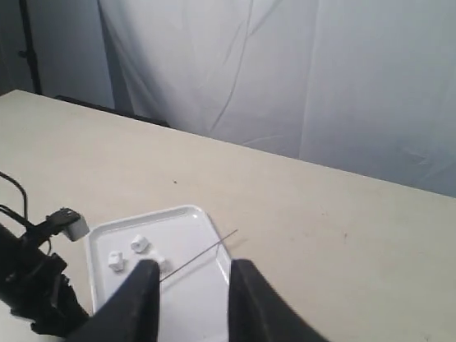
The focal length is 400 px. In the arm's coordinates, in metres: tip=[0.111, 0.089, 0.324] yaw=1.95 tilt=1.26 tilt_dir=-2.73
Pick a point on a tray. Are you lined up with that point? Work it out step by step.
Tray: at (194, 316)
Going straight down, the gripper lands: below the picture
Gap right in the picture ≈ -0.024 m
Gap up in the picture ≈ 0.221 m
Picture right, in the arm's axes = (cos(yaw), sin(yaw)) = (cos(1.95), sin(1.95)) = (-0.370, 0.929)
Picture up, in the arm's axes = (-sin(yaw), cos(yaw)) = (-0.929, -0.370)
Move = gap right * picture right + gap up * picture up = -0.024 * (-0.370, 0.929) + 0.221 * (-0.929, -0.370) = (-0.196, -0.104) m
Goal = tip + move = (0.111, 0.089) + (-0.196, -0.104) = (-0.085, -0.015) m
Distance to move = sqrt((-0.196)^2 + (-0.104)^2) = 0.222 m
Lined up (within 0.02 m)? 0.222 >= 0.02, so no
